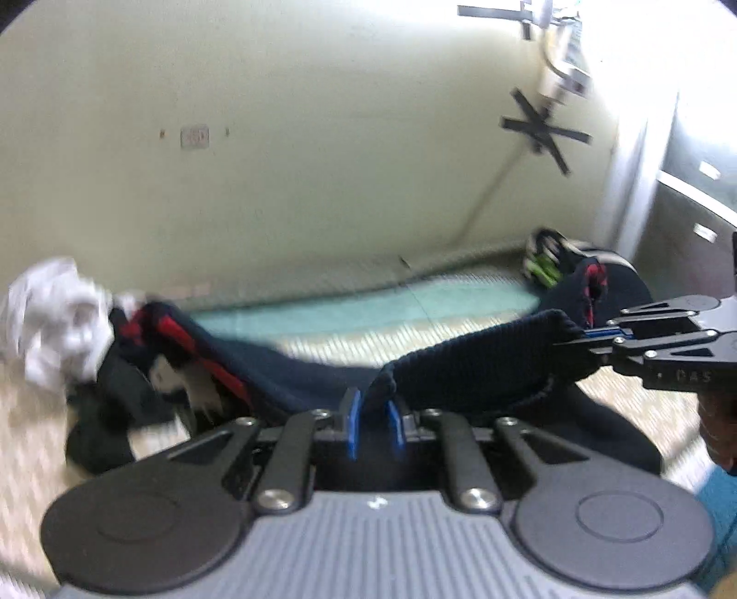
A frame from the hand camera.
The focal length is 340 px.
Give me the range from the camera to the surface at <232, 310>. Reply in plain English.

That's 14.8 in.

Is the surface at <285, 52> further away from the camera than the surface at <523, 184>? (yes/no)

no

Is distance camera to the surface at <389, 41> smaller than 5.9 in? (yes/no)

no

